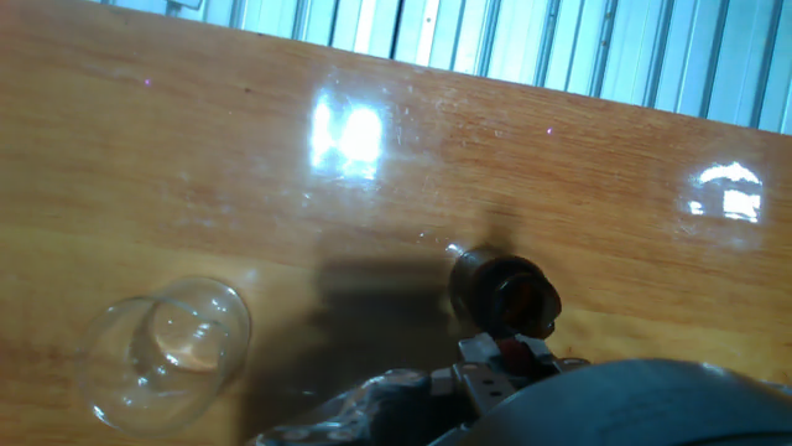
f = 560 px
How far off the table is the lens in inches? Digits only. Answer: 16.6
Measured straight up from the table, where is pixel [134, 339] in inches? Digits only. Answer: 0.0
